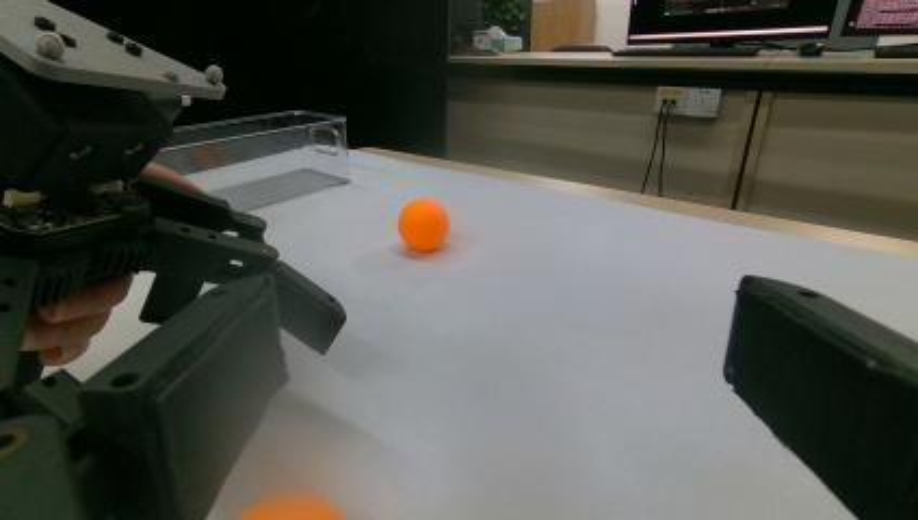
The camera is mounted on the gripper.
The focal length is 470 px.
Please work out how wide the orange ping-pong ball at pixel (425, 217) is. Answer in cm. No need to be exact. Return JSON.
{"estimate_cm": 4}
